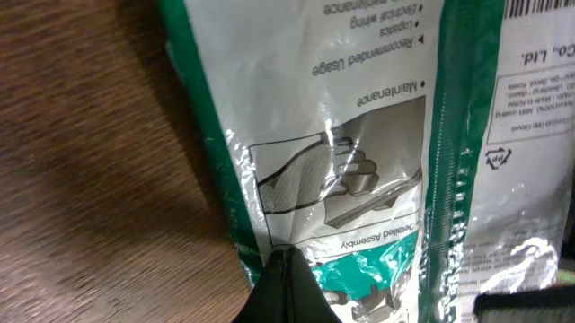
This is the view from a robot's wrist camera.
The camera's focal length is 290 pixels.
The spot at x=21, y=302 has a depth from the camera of 6.6 cm.
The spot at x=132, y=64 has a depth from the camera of 6.1 cm.
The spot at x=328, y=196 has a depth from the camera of 8.3 cm.
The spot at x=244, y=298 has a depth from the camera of 9.8 cm.
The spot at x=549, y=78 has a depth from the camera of 8.4 cm.
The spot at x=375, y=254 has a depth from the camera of 10.0 cm.
